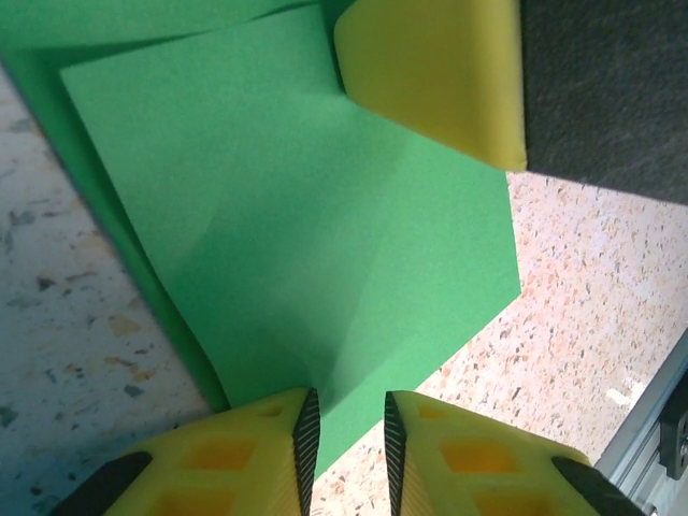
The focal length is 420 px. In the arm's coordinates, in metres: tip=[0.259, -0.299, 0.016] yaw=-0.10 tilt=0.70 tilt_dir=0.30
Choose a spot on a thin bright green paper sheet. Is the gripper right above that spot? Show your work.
Thin bright green paper sheet: pixel (330, 249)
Going straight down, the gripper lands at: (332, 398)
Gap right in the picture ≈ -0.001 m
Gap up in the picture ≈ 0.036 m
Picture right, in the arm's axes = (cos(yaw), sin(yaw)) = (cos(-0.10), sin(-0.10)) = (0.995, -0.100)
Picture up, in the arm's axes = (-sin(yaw), cos(yaw)) = (0.100, 0.995)
Move = gap right · picture right + gap up · picture up = -0.001 · (0.995, -0.100) + 0.036 · (0.100, 0.995) = (0.003, 0.036) m
New position = tip + move = (0.259, -0.299) + (0.003, 0.036) = (0.262, -0.263) m
Distance to move = √(0.003² + 0.036²) = 0.036 m
Lined up (within 0.02 m)? 0.036 ≥ 0.02, so no
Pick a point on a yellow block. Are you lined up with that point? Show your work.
Yellow block: pixel (433, 65)
Going straight down, the gripper lands at: (332, 398)
Gap right in the picture ≈ -0.001 m
Gap up in the picture ≈ 0.068 m
Picture right, in the arm's axes = (cos(yaw), sin(yaw)) = (cos(-0.10), sin(-0.10)) = (0.995, -0.100)
Picture up, in the arm's axes = (-sin(yaw), cos(yaw)) = (0.100, 0.995)
Move = gap right · picture right + gap up · picture up = -0.001 · (0.995, -0.100) + 0.068 · (0.100, 0.995) = (0.006, 0.068) m
New position = tip + move = (0.259, -0.299) + (0.006, 0.068) = (0.265, -0.231) m
Distance to move = √(0.006² + 0.068²) = 0.068 m
Lined up (within 0.02 m)? 0.068 ≥ 0.02, so no
